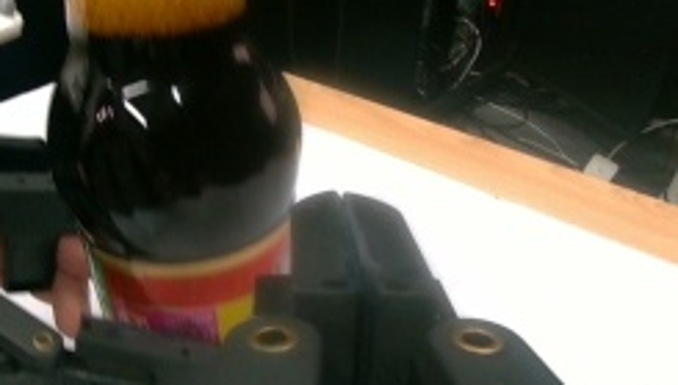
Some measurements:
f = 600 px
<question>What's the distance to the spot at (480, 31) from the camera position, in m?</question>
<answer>1.923 meters</answer>
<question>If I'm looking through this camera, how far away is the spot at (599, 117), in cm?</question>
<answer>178.2 centimeters</answer>
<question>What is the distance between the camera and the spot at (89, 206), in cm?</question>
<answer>13.8 centimeters</answer>
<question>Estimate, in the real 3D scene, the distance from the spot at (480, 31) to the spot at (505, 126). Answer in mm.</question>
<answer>300 millimeters</answer>
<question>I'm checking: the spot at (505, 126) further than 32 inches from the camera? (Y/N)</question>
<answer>Y</answer>
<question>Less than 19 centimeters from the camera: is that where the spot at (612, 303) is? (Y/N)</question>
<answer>N</answer>
